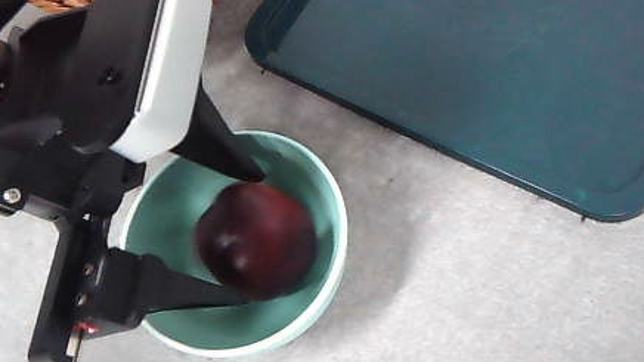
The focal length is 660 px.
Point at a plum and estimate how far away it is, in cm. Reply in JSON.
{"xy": [256, 238], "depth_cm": 32.1}
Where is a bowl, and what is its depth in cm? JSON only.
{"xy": [325, 271], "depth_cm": 34.4}
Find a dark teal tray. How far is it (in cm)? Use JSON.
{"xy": [504, 40], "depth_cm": 39.1}
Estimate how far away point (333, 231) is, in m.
0.338
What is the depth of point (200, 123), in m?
0.298
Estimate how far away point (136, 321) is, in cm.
27.2
